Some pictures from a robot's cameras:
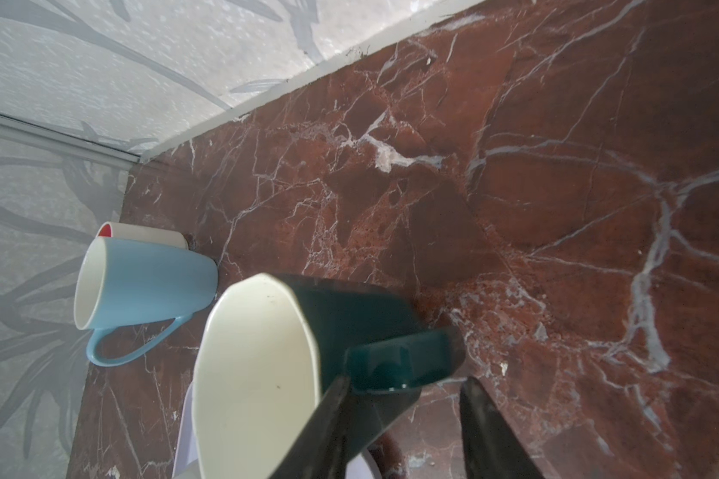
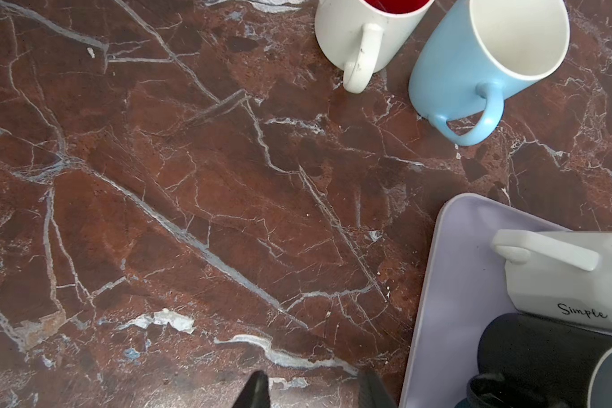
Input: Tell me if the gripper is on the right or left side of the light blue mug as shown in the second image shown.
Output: Left
